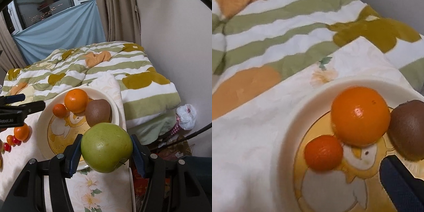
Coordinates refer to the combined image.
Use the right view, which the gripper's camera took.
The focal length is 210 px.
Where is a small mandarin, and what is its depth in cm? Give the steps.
Pixel: (324, 152)
Opposite edges: (303, 153), (343, 153)
Size in the image = 343 - 303 = 40 px
Physical size ≈ 3.5 cm
Distance from the camera = focal length · physical size / size in the image = 210 · 3.5 / 40 = 18.4 cm
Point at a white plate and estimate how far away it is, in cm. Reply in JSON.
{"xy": [287, 169], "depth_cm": 18.1}
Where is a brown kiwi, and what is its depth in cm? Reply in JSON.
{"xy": [412, 133], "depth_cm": 17.8}
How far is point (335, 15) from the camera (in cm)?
61.4
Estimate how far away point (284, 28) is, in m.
0.58
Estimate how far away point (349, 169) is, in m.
0.19
